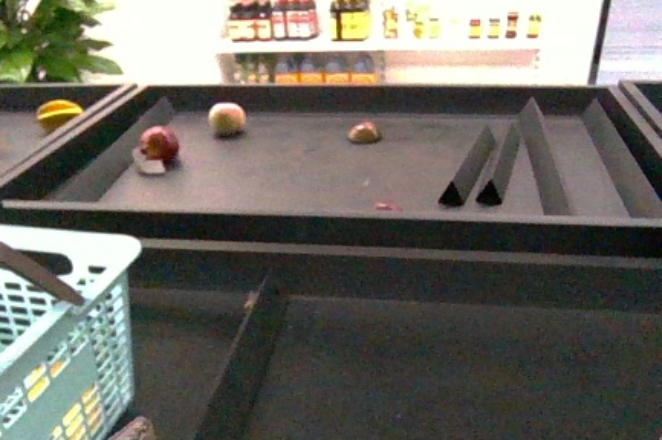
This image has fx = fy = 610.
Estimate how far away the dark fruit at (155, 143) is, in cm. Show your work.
True size ≈ 7.8 cm
Endpoints: (139, 143), (178, 143)
Apparent size = 178 - 139 = 39 px
Distance = focal length × true size / apparent size = 610 × 7.8 / 39 = 122.0 cm
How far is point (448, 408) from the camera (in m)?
0.679
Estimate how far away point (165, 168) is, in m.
1.273
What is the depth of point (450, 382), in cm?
71.6
